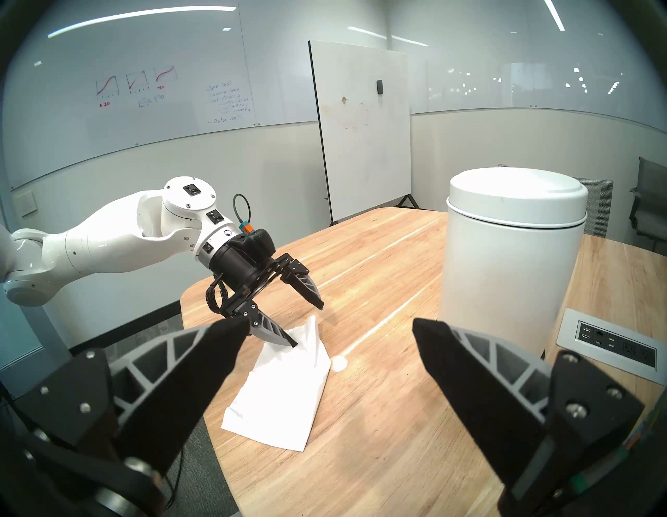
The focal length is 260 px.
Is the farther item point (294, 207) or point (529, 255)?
point (294, 207)

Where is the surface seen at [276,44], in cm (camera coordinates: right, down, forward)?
(-41.3, -163.0, 178.5)

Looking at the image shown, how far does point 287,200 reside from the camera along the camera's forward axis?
225.2 centimetres

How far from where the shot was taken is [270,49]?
176.7 cm

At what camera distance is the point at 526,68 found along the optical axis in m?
1.721

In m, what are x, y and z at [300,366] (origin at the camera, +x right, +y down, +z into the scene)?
(-0.046, 0.184, 0.400)

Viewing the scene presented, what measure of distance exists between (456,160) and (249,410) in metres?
2.900

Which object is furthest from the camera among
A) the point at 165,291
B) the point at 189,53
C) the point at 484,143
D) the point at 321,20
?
the point at 484,143

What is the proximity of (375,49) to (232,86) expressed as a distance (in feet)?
4.366

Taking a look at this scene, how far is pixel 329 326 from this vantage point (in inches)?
18.98

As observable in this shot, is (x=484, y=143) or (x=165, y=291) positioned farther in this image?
(x=484, y=143)

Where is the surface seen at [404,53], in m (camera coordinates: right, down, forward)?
(0.771, -2.034, 2.324)

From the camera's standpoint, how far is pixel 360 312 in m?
0.510

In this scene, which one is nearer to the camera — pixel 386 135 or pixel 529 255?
pixel 529 255

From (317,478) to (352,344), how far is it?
216mm

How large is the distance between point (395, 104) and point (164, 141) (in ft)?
6.927

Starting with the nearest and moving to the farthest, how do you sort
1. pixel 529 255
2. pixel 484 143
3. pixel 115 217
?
pixel 529 255 → pixel 115 217 → pixel 484 143

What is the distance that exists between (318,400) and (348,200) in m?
2.160

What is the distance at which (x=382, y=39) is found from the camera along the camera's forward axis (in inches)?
96.21

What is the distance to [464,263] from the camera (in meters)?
0.300

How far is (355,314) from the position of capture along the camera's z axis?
19.94 inches

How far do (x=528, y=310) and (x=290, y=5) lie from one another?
261.6 cm

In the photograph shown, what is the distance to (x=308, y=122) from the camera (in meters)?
2.186
